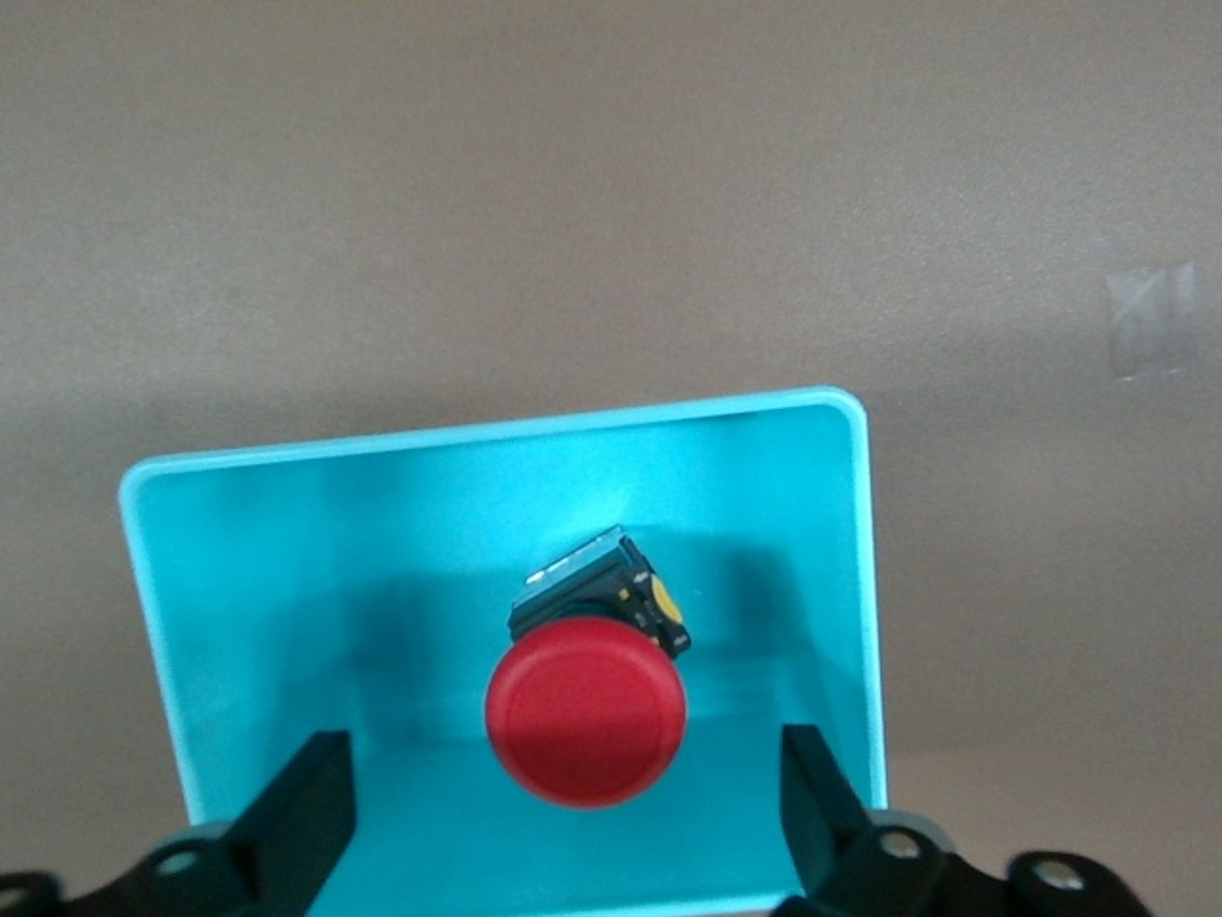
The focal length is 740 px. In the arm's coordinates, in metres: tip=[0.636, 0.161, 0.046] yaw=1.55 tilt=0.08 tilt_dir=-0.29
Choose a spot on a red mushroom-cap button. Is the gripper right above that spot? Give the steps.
Red mushroom-cap button: pixel (587, 715)
Spot straight below the gripper: (570, 746)
Gap right in the picture: about 0.006 m
Gap up in the picture: about 0.019 m
Picture right, in the arm's axes = (cos(yaw), sin(yaw)) = (cos(1.55), sin(1.55)) = (0.021, 1.000)
Picture up, in the arm's axes = (-sin(yaw), cos(yaw)) = (-1.000, 0.021)
Move = gap right * picture right + gap up * picture up = 0.006 * (0.021, 1.000) + 0.019 * (-1.000, 0.021) = (-0.019, 0.006) m
Goal = tip + move = (0.636, 0.161) + (-0.019, 0.006) = (0.617, 0.167) m
Distance to move = sqrt((-0.019)^2 + 0.006^2) = 0.01992 m
Lined up (within 0.02 m)? 0.01992 < 0.02, so yes
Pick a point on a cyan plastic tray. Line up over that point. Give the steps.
Cyan plastic tray: pixel (230, 554)
Spot straight below the gripper: (570, 746)
Gap right in the picture: about -0.074 m
Gap up in the picture: about 0.043 m
Picture right, in the arm's axes = (cos(yaw), sin(yaw)) = (cos(1.55), sin(1.55)) = (0.021, 1.000)
Picture up, in the arm's axes = (-sin(yaw), cos(yaw)) = (-1.000, 0.021)
Move = gap right * picture right + gap up * picture up = -0.074 * (0.021, 1.000) + 0.043 * (-1.000, 0.021) = (-0.045, -0.073) m
Goal = tip + move = (0.636, 0.161) + (-0.045, -0.073) = (0.591, 0.088) m
Distance to move = sqrt((-0.045)^2 + (-0.073)^2) = 0.086 m
Lined up before moving (within 0.02 m)? 0.086 >= 0.02, so no
